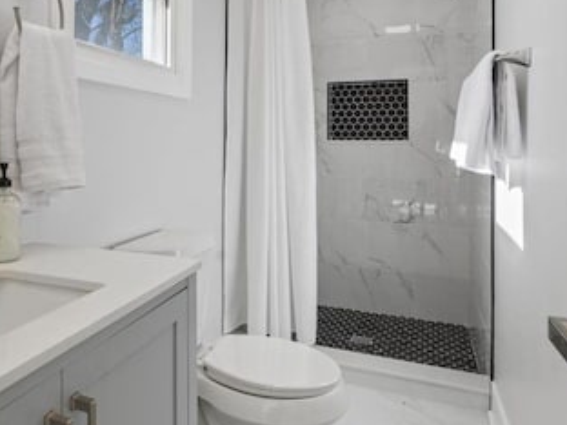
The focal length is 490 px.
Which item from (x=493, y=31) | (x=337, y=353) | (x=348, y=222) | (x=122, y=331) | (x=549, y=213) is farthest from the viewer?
(x=348, y=222)

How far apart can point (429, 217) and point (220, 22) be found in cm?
183

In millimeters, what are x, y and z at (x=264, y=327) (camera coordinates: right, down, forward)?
(-128, 577, 2676)

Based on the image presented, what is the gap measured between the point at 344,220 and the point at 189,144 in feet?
5.27

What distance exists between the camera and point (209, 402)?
1.56 m

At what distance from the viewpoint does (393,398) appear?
101 inches

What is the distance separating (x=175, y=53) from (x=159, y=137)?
40 centimetres

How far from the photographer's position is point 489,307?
2586mm

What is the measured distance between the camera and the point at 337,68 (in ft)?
11.2

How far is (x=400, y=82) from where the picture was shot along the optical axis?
3325 millimetres

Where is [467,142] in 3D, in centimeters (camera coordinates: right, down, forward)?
(62, -26, 186)

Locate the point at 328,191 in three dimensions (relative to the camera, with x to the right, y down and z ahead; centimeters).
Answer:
(27, -17, 353)

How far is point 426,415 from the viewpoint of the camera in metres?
2.44

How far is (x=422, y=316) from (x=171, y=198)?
2107 millimetres

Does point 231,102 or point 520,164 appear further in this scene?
point 231,102

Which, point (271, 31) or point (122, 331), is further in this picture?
point (271, 31)

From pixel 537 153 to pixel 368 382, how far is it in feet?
5.05

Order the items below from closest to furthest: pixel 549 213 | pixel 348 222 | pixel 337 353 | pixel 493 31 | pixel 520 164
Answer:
pixel 549 213 < pixel 520 164 < pixel 493 31 < pixel 337 353 < pixel 348 222

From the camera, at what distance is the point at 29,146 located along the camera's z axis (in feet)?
3.56

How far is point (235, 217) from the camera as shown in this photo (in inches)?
105

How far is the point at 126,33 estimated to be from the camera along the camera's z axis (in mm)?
1707

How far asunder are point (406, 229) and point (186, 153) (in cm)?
180
